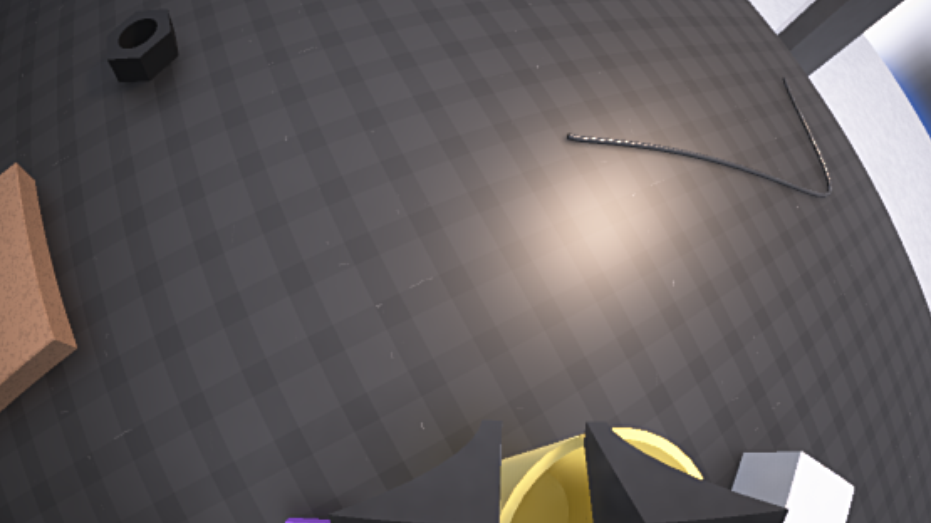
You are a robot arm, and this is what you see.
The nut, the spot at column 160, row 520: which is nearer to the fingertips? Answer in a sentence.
The spot at column 160, row 520 is nearer.
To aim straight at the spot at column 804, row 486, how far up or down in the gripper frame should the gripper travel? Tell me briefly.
Approximately 7.5 centimetres down.
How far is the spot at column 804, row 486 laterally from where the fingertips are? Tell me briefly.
13.5 centimetres to the right, more or less.
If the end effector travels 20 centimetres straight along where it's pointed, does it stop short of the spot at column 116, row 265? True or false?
false
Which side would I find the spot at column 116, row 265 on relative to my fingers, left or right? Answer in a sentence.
I'm going with left.
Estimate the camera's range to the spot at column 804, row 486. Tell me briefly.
Roughly 19.6 centimetres.
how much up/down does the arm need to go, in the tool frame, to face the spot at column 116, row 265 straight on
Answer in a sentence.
Move 3.5 centimetres up.
